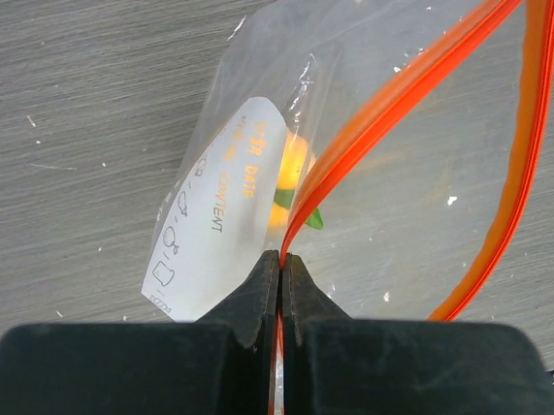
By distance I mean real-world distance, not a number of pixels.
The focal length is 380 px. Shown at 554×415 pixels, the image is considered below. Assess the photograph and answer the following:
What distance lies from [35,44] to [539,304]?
0.506 meters

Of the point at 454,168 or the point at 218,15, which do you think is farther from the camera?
the point at 454,168

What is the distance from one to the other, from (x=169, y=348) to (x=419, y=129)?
0.341m

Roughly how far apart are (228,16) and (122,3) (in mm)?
85

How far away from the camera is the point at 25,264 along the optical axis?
326mm

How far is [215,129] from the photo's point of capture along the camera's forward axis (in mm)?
325

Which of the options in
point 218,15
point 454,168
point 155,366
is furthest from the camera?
point 454,168

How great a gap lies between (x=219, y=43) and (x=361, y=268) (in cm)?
23.0

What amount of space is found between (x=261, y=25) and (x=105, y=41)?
0.421 ft

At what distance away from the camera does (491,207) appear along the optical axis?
0.347 m

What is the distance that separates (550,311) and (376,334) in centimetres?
42.6

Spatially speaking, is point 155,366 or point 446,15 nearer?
point 155,366

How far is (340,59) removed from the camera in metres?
0.328

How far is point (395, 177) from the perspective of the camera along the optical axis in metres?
0.338

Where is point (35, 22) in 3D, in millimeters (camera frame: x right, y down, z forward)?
(-194, -148, 309)

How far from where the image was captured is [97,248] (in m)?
0.329

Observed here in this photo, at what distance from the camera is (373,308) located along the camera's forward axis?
34.9 centimetres

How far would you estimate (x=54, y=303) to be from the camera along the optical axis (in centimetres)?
33.1

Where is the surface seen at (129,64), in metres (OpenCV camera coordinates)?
(-0.121, -0.118, 0.316)

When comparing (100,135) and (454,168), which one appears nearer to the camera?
(100,135)

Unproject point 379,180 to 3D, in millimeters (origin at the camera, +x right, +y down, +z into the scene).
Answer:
(92, -24, 338)

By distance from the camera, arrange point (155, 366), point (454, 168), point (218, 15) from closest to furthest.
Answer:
point (155, 366) < point (218, 15) < point (454, 168)

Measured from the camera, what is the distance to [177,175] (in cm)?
32.5
